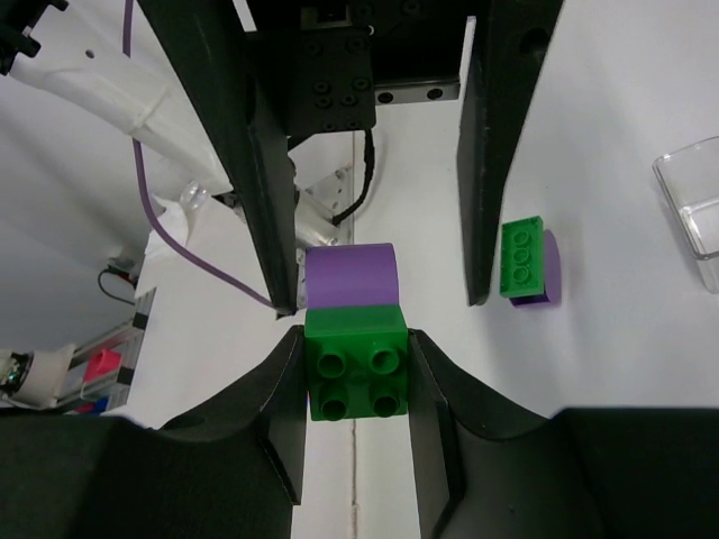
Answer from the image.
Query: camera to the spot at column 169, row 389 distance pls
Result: 70 cm
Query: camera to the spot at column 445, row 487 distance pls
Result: 8 cm
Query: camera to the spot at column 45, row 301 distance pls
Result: 146 cm
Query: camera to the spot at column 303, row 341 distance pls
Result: 13 cm
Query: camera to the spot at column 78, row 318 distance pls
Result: 156 cm
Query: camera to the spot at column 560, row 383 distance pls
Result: 33 cm
